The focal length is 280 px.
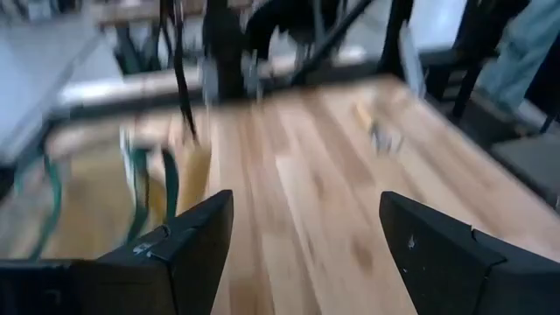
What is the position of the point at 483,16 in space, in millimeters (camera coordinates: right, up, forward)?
(463, 329, 642)

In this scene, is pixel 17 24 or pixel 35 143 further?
pixel 17 24

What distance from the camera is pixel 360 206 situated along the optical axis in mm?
375

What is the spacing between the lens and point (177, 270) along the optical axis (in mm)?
63

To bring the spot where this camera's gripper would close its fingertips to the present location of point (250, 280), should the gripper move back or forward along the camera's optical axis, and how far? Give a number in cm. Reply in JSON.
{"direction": "forward", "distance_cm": 19.7}

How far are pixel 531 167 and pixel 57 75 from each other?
384.7 cm

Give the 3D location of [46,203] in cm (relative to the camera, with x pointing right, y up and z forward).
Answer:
(-34.1, -6.3, 40.6)

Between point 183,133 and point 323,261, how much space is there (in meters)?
0.350

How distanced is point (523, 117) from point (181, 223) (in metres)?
2.394

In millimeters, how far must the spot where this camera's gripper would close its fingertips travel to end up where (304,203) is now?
280

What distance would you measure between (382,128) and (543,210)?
0.246 meters

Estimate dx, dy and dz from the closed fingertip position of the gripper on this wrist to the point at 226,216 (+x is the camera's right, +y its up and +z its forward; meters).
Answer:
(-0.029, 0.000, -0.014)

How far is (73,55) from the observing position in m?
3.148

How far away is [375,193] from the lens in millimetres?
391

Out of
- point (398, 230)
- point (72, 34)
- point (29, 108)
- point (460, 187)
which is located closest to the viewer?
point (398, 230)

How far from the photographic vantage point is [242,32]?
20.64 inches

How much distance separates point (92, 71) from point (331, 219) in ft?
10.659

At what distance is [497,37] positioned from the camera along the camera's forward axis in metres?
0.656

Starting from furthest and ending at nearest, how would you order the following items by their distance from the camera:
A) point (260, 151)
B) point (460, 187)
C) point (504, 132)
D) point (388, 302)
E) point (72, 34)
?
1. point (72, 34)
2. point (504, 132)
3. point (260, 151)
4. point (460, 187)
5. point (388, 302)

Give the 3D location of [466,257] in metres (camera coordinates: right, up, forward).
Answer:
(0.041, -0.022, 0.062)

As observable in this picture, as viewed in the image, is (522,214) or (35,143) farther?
(35,143)

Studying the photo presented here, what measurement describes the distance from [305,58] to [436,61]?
12.73 inches

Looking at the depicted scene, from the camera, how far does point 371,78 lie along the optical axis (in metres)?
0.654

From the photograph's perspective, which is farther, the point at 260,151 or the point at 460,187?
the point at 260,151

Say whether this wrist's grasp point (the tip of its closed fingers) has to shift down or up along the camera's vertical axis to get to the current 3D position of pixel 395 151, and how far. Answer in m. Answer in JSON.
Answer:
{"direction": "up", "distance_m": 0.032}

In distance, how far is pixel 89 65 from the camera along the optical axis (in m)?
2.933

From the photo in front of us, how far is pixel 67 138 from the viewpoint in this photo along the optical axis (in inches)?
20.82
